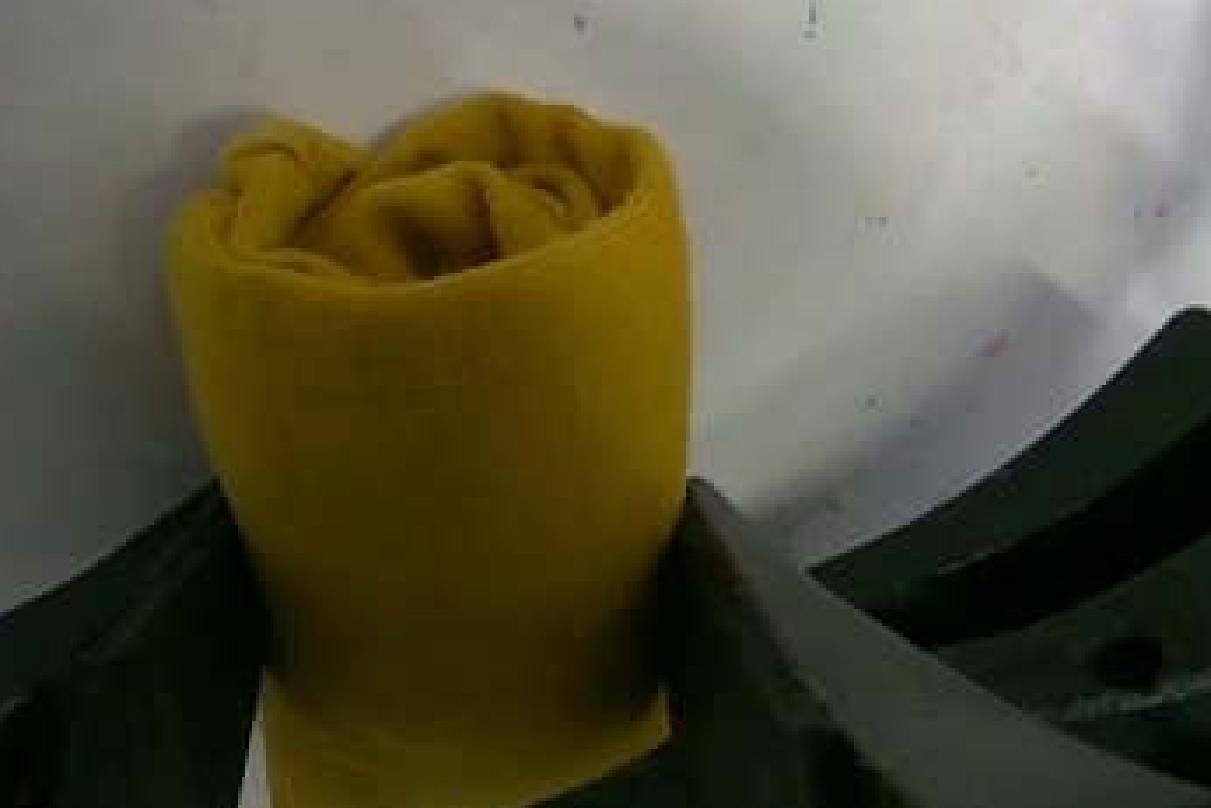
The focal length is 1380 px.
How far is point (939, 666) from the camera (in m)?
0.093
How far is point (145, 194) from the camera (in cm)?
13.1
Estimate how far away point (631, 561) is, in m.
0.132
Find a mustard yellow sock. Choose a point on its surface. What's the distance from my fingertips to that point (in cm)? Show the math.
Where the fingertips would meet: pixel (458, 501), depth ≈ 14.9 cm
Mustard yellow sock: pixel (435, 327), depth ≈ 11.2 cm
Ahead = object depth - fingertip depth = 11.2 - 14.9 = -3.7 cm
Right of the fingertips ≈ 0.0 cm
Down from the fingertips ≈ -1.9 cm
Total distance = √(ahead² + right² + down²) = √((-3.7)² + 0.0² + (-1.9)²) = 4.2 cm
